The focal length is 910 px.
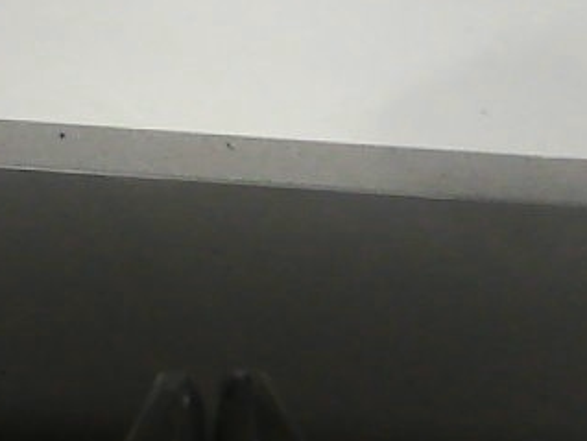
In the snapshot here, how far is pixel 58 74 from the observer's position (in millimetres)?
548

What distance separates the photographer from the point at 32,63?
544mm

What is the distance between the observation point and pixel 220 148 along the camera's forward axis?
0.545m

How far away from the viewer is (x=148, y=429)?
0.096 meters

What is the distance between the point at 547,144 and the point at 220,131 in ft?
0.668

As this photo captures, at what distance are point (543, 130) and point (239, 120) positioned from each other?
18.8cm

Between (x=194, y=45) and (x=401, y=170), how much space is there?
0.145 metres

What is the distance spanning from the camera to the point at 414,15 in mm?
545

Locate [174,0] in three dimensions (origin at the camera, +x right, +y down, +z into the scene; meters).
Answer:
(-0.071, -0.131, 0.533)

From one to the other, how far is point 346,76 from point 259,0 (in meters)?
0.071

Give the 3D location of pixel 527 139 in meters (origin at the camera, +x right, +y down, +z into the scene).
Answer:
(0.144, -0.051, 0.581)

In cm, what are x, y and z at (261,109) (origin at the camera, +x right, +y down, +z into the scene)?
(-2.0, -6.9, 56.5)

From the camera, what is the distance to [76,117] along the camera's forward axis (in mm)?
561

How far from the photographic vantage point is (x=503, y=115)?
57.4 centimetres

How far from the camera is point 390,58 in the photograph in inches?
21.88

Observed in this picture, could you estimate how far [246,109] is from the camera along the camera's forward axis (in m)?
0.565
